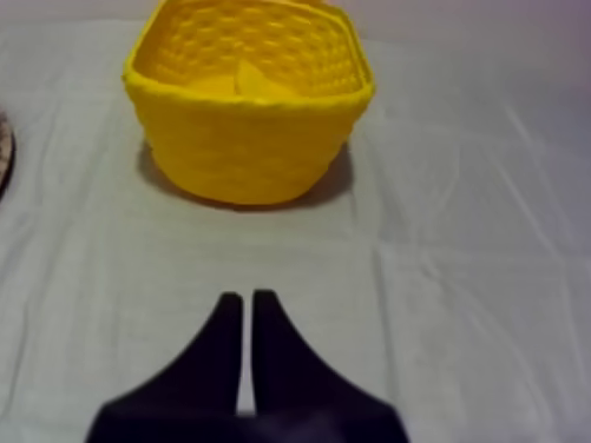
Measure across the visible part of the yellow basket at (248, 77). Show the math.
Actual span ≈ 16.0 cm
Edges: (133, 102), (368, 102)
Span in the image = 368 − 133 = 235 px
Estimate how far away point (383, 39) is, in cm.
60.7
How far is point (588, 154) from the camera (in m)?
0.497
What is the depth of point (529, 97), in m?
0.574
